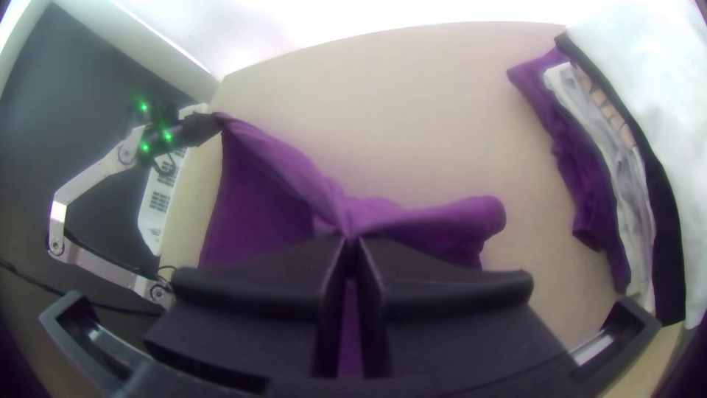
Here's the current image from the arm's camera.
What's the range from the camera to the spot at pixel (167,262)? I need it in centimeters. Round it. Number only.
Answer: 58
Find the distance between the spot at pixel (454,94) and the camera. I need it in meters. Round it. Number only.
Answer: 0.34
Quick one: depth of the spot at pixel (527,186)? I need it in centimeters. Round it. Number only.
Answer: 25
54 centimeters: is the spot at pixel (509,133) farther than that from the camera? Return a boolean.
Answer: False
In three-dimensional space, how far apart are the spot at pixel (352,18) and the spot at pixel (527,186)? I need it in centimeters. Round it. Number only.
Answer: 57
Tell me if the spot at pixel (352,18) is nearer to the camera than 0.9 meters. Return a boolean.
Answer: True
